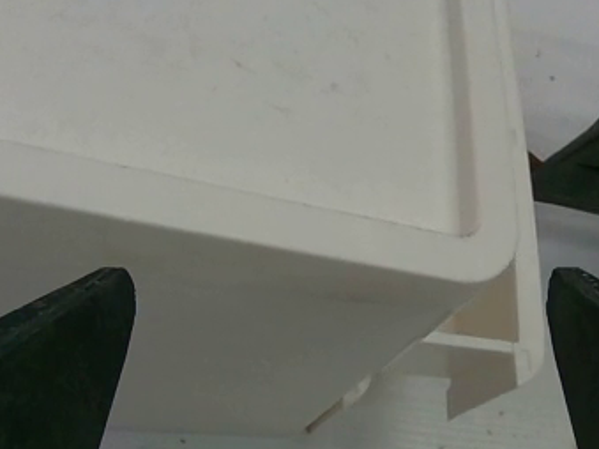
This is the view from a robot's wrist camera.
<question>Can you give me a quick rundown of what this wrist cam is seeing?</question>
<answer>A white, box-like object with rounded corners and a recessed top panel fills most of the view, with small marks on its surface. Dark gripper fingers show at the lower left and right edges, and there's another dark object at the right edge. The surface behind is pale with a few small dark specks.</answer>
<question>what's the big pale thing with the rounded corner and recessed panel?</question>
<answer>A white box-like object</answer>
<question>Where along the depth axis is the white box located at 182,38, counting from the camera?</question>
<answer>22.4 cm</answer>
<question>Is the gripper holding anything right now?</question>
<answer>It doesn't look like it; there are visible gaps between the fingers and the object in front of them.</answer>
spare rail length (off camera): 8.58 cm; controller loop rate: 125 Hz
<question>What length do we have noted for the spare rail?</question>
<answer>The spare rail is noted as 8.58 cm long.</answer>
